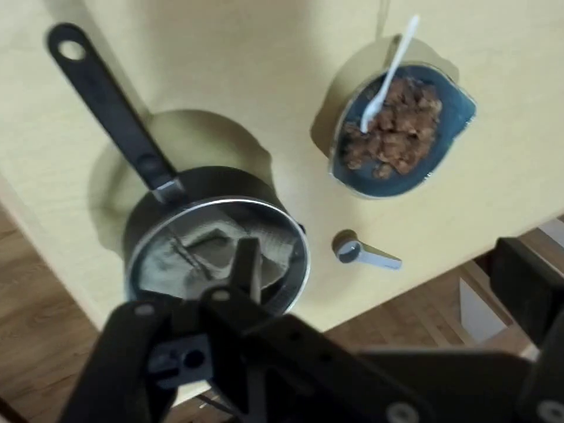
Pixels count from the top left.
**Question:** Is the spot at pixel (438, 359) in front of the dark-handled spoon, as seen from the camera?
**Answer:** I don't see any dark-handled spoon in this image.

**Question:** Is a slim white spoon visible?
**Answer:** yes

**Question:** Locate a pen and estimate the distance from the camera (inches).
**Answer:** I don't see a pen.

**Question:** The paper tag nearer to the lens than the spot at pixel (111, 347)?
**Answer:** I'd need a view that shows the paper tag, and this one doesn't.

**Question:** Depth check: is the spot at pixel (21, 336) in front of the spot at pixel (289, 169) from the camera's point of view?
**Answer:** no

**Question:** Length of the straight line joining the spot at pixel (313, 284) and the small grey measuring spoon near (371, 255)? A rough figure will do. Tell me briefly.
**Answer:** Looks like 4 in.

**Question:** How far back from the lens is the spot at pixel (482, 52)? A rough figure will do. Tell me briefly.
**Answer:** Estimated at 22 in.

